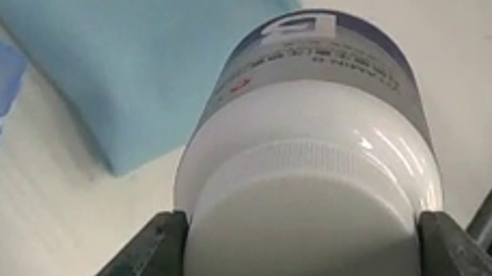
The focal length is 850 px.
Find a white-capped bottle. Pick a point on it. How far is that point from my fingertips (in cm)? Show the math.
Where the fingertips would meet: at (301, 228), depth ≈ 14.9 cm
White-capped bottle: at (309, 175), depth ≈ 12.9 cm
Ahead = object depth - fingertip depth = 12.9 - 14.9 = -2.0 cm
Right of the fingertips ≈ 0.2 cm
Down from the fingertips ≈ -1.1 cm
Straight-line distance = sqrt(ahead^2 + right^2 + down^2) = sqrt((-2.0)^2 + 0.2^2 + (-1.1)^2) = 2.3 cm
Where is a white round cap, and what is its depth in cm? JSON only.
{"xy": [305, 272], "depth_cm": 13.5}
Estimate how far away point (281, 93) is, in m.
0.148
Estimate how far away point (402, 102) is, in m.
0.160
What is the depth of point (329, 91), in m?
0.147
